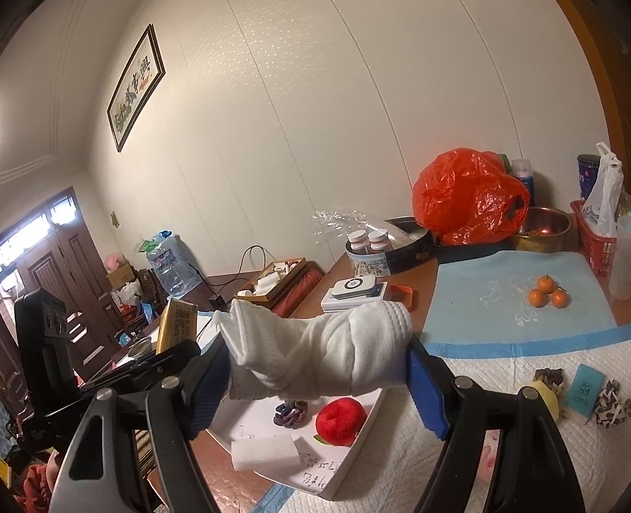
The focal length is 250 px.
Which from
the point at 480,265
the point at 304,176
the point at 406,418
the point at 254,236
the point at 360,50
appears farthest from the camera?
the point at 254,236

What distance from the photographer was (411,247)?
1.977 feet

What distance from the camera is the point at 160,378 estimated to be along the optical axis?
0.138m

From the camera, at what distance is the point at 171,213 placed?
5.093ft

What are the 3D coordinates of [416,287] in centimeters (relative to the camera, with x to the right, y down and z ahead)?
(23.0, 6.9, 54.1)

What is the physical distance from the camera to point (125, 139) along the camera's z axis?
4.820ft

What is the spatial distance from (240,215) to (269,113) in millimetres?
533

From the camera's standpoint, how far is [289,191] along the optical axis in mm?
998

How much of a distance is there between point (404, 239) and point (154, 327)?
1266 mm

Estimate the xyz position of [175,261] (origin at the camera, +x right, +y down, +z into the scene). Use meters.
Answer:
(-0.965, 0.027, 1.554)

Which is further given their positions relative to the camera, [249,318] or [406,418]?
[406,418]

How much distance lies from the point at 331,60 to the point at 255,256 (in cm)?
98.8

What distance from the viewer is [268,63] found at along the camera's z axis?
747mm

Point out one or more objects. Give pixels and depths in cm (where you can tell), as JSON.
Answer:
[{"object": "red basket", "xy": [595, 241]}, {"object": "dark scrunchie", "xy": [292, 412], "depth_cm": 33.3}, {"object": "padded mat", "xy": [487, 371], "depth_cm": 27.9}, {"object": "teal card", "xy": [583, 390]}, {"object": "rolled white cloth", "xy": [318, 355], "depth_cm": 10.0}, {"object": "orange plastic bag", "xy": [469, 195], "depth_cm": 48.7}]

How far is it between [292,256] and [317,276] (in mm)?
169

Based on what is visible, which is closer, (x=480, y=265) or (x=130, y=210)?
(x=480, y=265)

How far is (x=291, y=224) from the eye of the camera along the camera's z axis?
108.3 centimetres

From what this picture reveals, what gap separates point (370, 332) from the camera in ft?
0.331
